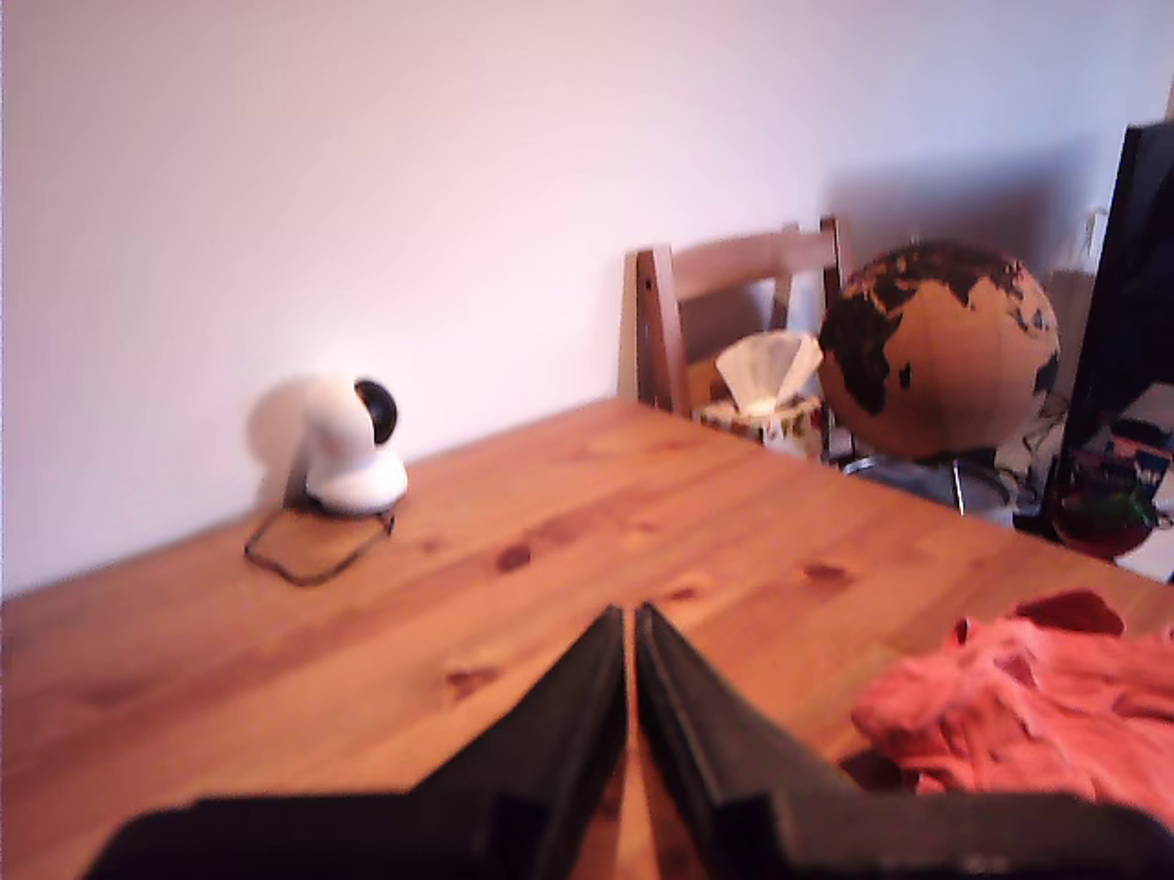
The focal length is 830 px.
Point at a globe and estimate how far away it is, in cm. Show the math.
Location: (938, 349)
Opposite edges: (938, 241), (938, 459)
Size in the image = 459 − 241 = 218 px
True size ≈ 24.9 cm
Depth = focal length × true size ÷ size in the image = 830 × 24.9 ÷ 218 = 94.8 cm
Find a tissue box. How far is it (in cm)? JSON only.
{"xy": [767, 395], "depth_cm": 104.7}
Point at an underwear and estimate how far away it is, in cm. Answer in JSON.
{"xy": [1028, 708], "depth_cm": 41.7}
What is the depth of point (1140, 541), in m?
1.140
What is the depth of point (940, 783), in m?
0.395
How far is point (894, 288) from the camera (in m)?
0.937
